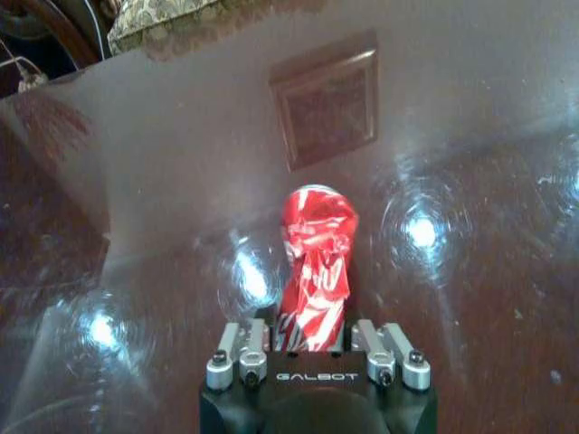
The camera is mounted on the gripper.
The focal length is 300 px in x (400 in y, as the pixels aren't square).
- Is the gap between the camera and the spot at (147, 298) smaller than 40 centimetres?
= Yes.
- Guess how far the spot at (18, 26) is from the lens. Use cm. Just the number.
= 90.6
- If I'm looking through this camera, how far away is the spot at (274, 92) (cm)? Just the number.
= 37.9
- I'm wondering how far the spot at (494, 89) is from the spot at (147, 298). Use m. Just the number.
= 0.361
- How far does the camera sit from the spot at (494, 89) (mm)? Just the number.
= 288
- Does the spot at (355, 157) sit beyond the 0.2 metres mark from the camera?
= Yes.
